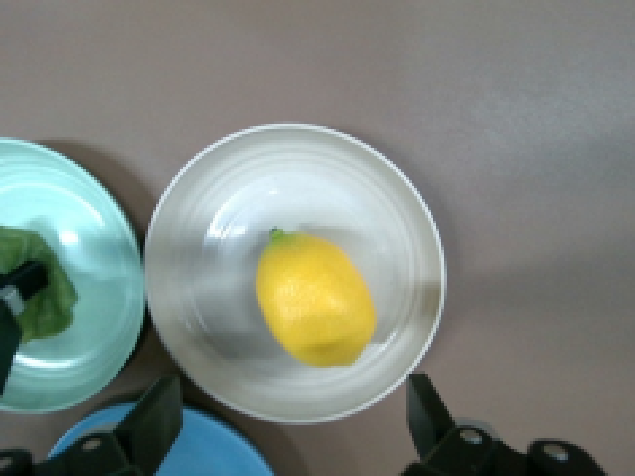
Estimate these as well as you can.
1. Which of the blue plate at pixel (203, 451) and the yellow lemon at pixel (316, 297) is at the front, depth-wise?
yellow lemon
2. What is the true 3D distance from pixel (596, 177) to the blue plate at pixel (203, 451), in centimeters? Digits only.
33.5
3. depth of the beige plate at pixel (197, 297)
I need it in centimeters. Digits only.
27.6
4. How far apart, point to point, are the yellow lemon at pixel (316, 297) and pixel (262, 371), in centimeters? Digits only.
9.8
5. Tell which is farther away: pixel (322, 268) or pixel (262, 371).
pixel (262, 371)
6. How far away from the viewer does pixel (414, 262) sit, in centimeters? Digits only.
24.7
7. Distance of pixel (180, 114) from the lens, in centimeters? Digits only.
26.9
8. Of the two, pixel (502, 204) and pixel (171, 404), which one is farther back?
pixel (502, 204)
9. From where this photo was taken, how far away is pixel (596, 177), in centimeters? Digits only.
24.3
